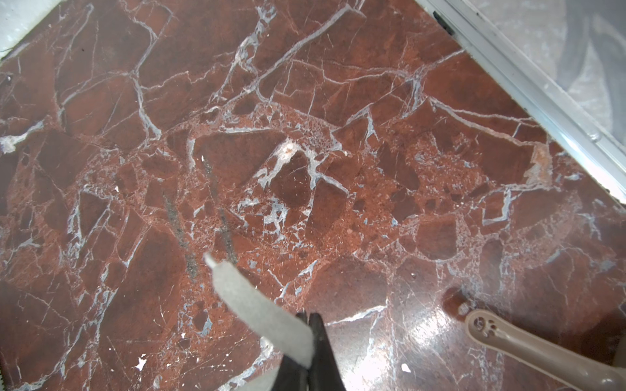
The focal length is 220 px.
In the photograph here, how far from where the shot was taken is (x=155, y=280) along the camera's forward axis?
0.220 m

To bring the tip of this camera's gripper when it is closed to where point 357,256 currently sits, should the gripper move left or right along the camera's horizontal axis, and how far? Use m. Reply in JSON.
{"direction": "right", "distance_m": 0.046}

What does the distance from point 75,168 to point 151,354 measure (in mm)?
208

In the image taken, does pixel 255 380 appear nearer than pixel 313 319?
No

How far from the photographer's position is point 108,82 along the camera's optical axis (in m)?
0.251

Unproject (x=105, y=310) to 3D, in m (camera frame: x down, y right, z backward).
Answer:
(0.109, -0.205, -0.226)

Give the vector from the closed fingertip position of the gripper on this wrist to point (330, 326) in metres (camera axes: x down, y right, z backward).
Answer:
(0.054, 0.023, -0.096)

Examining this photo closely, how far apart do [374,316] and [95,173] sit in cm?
31.9

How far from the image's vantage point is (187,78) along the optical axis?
0.772 ft

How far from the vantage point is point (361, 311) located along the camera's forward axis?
0.187 metres

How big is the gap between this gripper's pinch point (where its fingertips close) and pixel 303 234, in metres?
0.108

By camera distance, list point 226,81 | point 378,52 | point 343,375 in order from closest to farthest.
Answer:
point 343,375, point 378,52, point 226,81

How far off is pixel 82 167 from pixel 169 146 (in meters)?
0.110

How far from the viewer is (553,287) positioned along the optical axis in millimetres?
167

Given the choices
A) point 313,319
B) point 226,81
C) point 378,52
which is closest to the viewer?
point 313,319

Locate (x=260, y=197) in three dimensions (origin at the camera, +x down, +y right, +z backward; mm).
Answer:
(0, -43, -211)

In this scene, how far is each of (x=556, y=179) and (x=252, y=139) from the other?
0.844 ft

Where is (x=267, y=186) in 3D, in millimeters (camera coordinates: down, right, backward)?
(-10, -36, -210)

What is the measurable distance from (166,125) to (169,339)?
0.201 meters

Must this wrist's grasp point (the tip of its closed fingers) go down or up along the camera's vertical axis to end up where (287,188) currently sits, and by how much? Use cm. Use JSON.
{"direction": "up", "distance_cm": 5.8}

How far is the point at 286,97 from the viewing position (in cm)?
21.6

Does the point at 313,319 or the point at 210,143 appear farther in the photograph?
the point at 210,143

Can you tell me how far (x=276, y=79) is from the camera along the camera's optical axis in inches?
8.62

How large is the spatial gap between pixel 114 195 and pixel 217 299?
0.155 m

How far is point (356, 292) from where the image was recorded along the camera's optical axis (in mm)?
189

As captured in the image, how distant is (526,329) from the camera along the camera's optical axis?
0.548 feet

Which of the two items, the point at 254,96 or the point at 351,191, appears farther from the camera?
the point at 254,96
